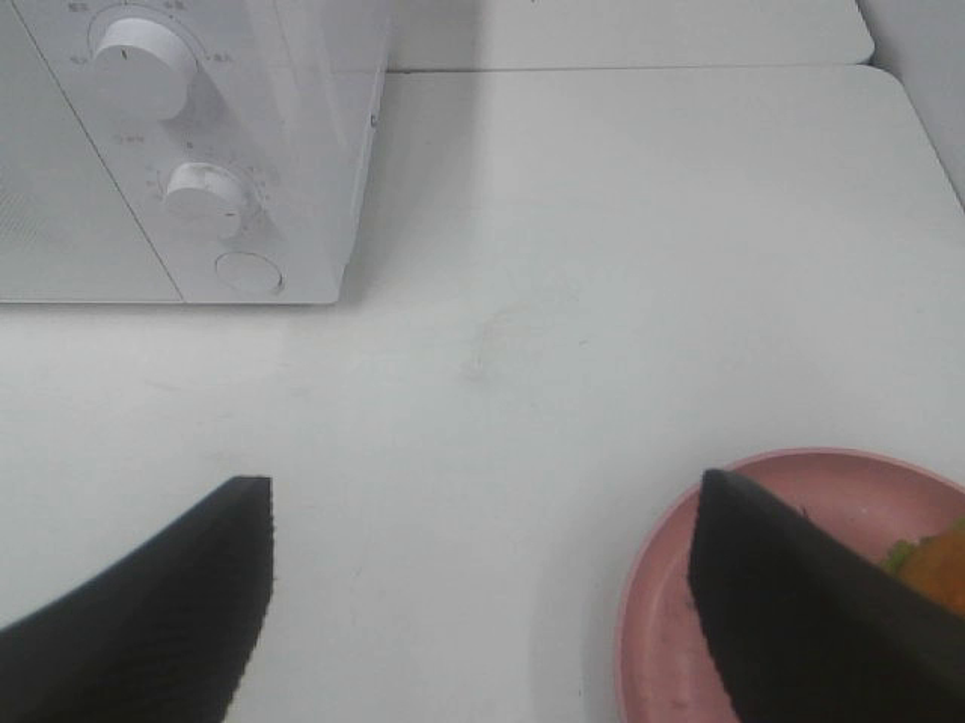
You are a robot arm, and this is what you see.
**Question:** sideways + vertical offset from gripper axis to the pink plate at column 656, row 618
Write numbers in words.
**Answer:** Three inches right, then seven inches down

**Question:** What's the sideways correction so the jaws line up with the burger at column 943, row 567? Write numbers in words.
**Answer:** Seven inches right

**Question:** Along the approach axis only, how far from the fingertips to the burger at column 943, row 567? Write numbers in words.
**Answer:** Five inches

